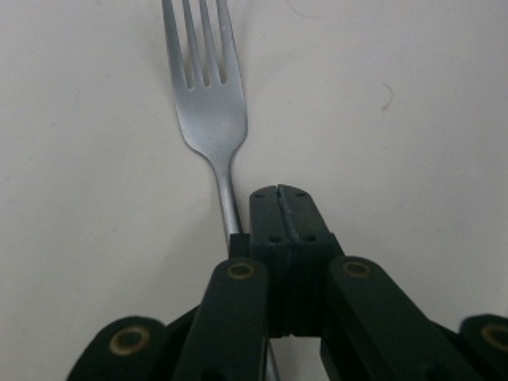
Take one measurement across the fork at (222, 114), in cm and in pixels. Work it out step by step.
Real size ~ 2.5 cm
Edge pixels: (178, 122), (247, 111)
Apparent size = sqrt((247 - 178)**2 + (122 - 111)**2) = 70 px
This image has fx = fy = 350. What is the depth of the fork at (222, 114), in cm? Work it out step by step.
Distance = focal length * real size / apparent size = 350 * 2.5 / 70 = 12.5 cm
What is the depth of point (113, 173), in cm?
11.6
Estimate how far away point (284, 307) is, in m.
0.077
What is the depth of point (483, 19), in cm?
14.0
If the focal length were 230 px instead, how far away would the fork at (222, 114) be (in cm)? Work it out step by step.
Distance = focal length * real size / apparent size = 230 * 2.5 / 70 = 8.2 cm
